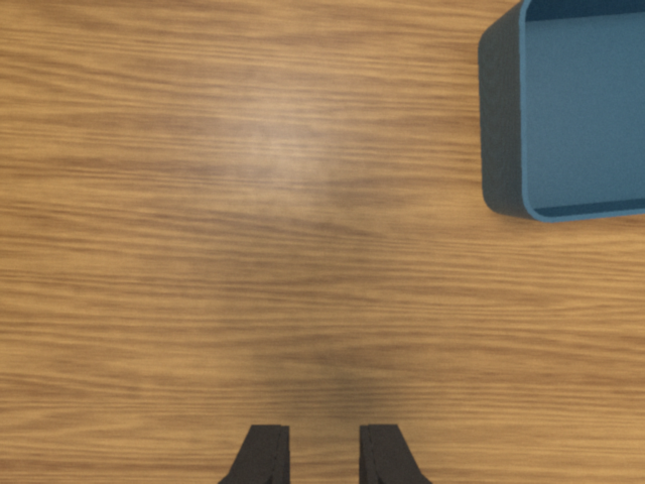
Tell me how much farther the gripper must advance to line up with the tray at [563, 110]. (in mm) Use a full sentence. Moving straight along its axis, the tool tip reaches the level of the tray at [563, 110] after 98 mm.
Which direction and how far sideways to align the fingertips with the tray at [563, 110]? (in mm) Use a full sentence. The lateral offset of the tray at [563, 110] from the gripper fingertips is 112 mm right.
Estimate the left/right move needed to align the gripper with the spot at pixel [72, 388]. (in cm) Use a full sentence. Taken left-right from the claw, the spot at pixel [72, 388] is located 12.6 cm left.
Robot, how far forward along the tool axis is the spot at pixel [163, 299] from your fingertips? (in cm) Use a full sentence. Ignoring sideways offset, the spot at pixel [163, 299] is ahead of the fingertips along the gripper's axis by 9.3 cm.
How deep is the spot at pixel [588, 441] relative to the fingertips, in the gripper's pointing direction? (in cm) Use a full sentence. Along the gripper's pointing direction, the spot at pixel [588, 441] lies ahead of the fingertips by 10.4 cm.
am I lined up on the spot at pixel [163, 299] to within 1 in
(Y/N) N
